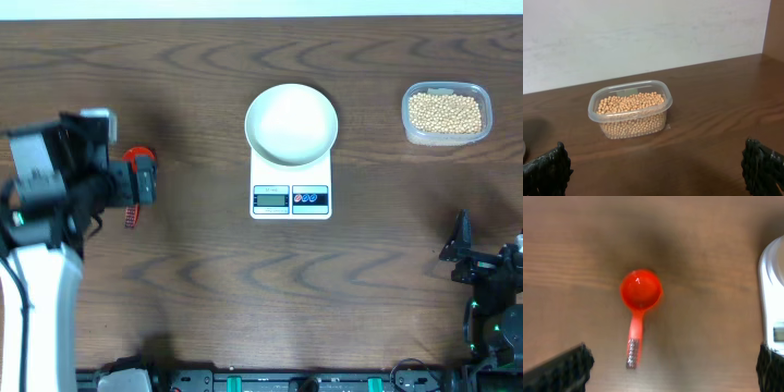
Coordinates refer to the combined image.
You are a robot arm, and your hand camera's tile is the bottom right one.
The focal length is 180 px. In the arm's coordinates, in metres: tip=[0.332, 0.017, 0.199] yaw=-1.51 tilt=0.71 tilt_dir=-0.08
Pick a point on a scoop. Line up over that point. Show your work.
Scoop: pixel (641, 291)
Where the gripper would land: (660, 344)
Error right in the picture ≈ -0.037 m
Error up in the picture ≈ 0.088 m
Picture right, in the arm's axes = (cos(yaw), sin(yaw)) = (cos(-1.51), sin(-1.51)) = (0.061, -0.998)
Picture up, in the arm's axes = (-sin(yaw), cos(yaw)) = (0.998, 0.061)
Move = error right × picture right + error up × picture up = -0.037 × (0.061, -0.998) + 0.088 × (0.998, 0.061) = (0.086, 0.042) m
New position = tip + move = (0.332, 0.017) + (0.086, 0.042) = (0.418, 0.059) m
Distance to move = √(0.086² + 0.042²) = 0.096 m
Lined up already (within 0.02 m)? 0.096 ≥ 0.02, so no
